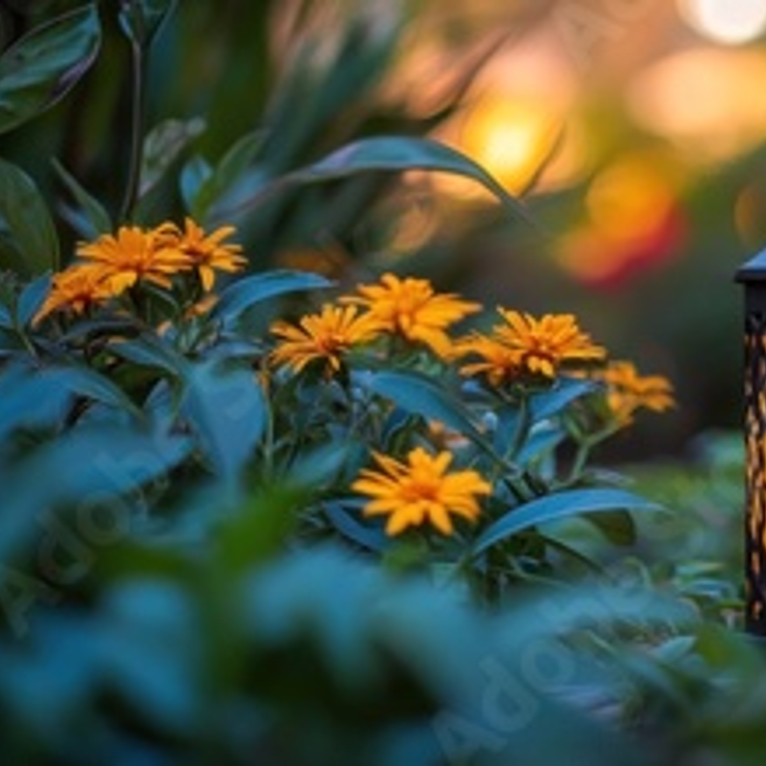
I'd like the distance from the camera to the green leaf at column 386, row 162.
133.2 cm
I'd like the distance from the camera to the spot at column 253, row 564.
93.8 cm
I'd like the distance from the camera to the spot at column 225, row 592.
93.1 cm
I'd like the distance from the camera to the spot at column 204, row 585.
93.4 cm
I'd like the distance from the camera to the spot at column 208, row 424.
108.5 cm
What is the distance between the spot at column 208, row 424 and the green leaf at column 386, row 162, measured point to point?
27.7 cm
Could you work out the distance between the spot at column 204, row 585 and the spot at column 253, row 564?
1.7 cm
